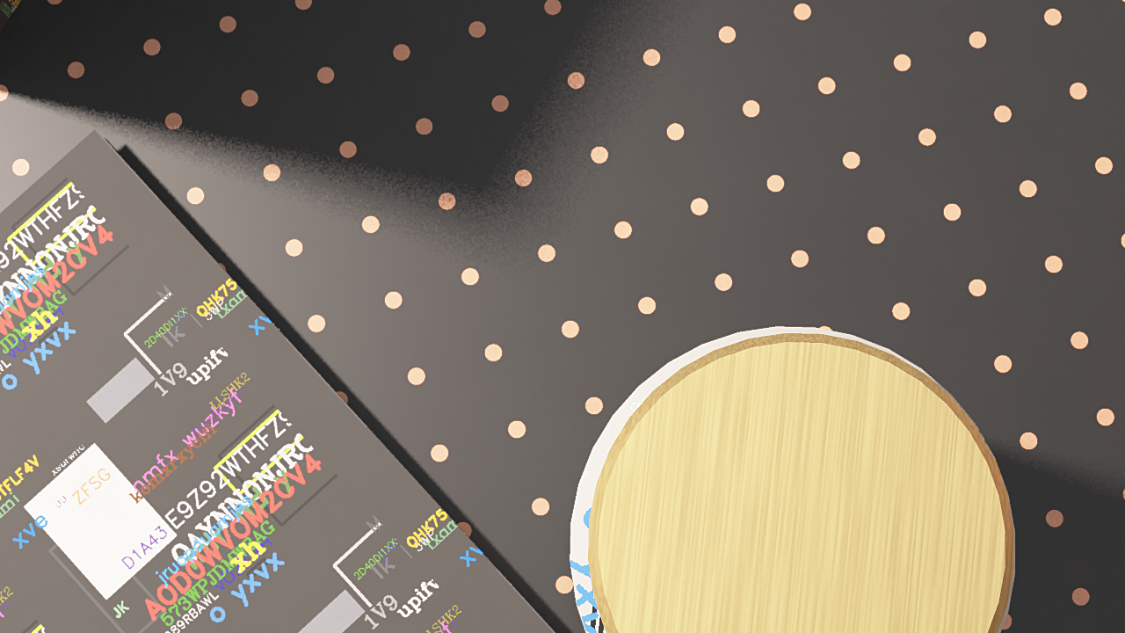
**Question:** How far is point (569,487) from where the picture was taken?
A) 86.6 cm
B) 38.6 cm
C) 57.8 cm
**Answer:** C) 57.8 cm

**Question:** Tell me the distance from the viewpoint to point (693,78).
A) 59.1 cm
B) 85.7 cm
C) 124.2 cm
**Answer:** A) 59.1 cm

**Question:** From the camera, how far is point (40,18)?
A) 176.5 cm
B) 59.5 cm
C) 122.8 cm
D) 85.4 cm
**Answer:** B) 59.5 cm

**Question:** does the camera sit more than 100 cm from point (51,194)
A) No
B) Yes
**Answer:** A) No

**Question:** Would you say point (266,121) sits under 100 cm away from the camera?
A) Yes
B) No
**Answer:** A) Yes

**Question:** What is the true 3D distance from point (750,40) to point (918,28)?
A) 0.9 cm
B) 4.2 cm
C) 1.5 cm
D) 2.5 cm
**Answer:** B) 4.2 cm

